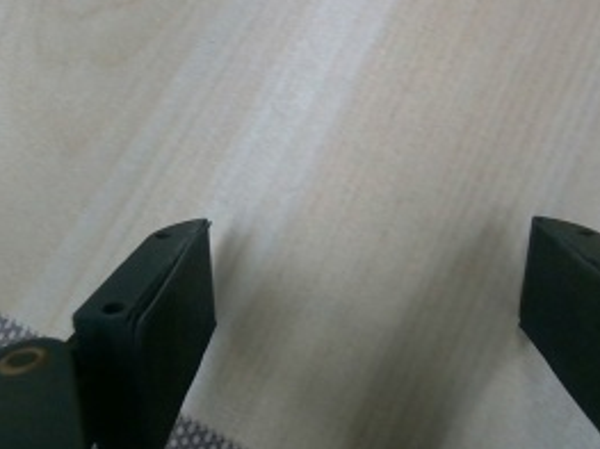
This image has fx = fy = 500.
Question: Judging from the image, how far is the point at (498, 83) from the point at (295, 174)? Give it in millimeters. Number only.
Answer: 50

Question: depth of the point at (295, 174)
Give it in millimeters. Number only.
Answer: 112

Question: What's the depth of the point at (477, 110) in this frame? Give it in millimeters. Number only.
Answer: 109

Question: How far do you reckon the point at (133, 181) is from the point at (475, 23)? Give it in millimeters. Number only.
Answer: 86

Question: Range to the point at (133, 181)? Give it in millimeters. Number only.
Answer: 116

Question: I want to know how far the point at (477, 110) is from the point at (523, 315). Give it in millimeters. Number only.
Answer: 46

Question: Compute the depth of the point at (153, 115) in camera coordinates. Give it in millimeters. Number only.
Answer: 117

